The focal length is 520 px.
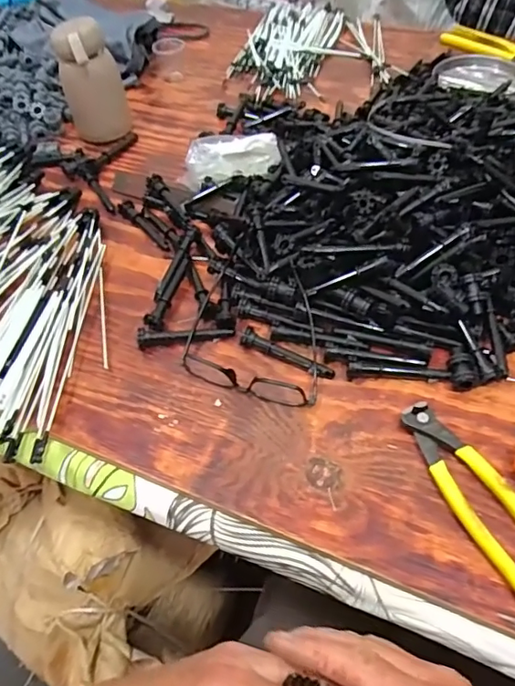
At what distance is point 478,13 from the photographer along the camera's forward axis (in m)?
1.139

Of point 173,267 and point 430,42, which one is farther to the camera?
point 430,42

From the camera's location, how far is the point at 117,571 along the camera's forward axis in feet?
2.507

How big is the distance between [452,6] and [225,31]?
551 mm

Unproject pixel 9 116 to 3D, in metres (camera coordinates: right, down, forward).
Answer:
(-0.382, -0.350, 0.799)

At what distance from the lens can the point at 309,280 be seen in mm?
521

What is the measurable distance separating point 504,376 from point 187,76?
2.433 ft

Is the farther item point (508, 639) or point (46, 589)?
point (46, 589)

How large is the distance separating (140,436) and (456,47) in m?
0.862

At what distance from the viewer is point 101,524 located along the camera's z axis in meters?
0.645

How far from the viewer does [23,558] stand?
80.9 cm

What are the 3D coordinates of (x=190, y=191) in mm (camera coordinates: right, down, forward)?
(-89, -201, 686)

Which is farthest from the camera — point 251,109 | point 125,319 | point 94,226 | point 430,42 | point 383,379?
point 430,42

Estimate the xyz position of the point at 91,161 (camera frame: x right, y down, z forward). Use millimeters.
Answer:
(-228, -250, 714)

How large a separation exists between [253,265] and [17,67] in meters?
0.609

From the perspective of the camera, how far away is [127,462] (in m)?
0.448

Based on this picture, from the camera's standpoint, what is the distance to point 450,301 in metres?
0.473

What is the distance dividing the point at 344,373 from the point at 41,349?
289 mm

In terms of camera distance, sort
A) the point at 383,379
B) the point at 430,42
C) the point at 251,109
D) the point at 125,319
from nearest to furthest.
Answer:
the point at 383,379 → the point at 125,319 → the point at 251,109 → the point at 430,42

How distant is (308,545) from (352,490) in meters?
0.056

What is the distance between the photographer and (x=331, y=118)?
76.9 cm

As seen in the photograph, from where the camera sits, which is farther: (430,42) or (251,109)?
(430,42)

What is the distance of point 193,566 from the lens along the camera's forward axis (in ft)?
2.548
